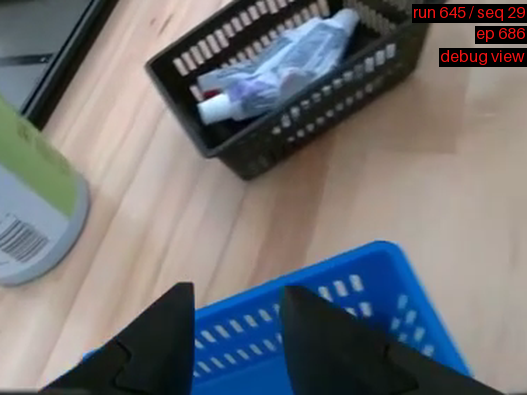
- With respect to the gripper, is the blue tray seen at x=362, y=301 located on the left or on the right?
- Right
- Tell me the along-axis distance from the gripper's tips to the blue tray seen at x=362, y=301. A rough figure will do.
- Roughly 88mm
